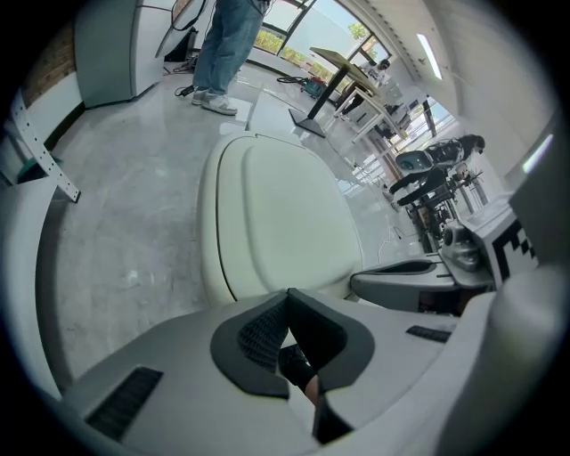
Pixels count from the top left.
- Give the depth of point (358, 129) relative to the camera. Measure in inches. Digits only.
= 114.8
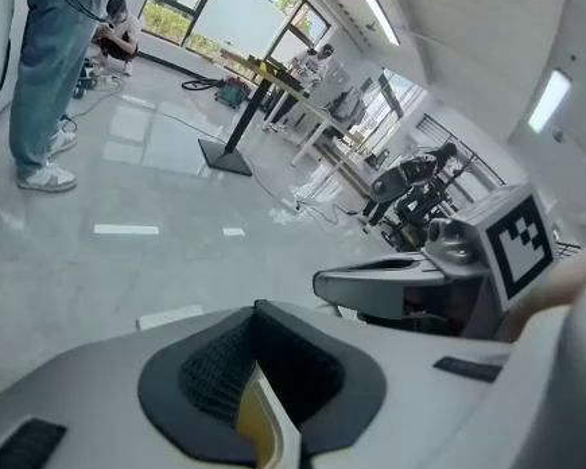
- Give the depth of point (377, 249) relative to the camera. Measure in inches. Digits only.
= 93.8
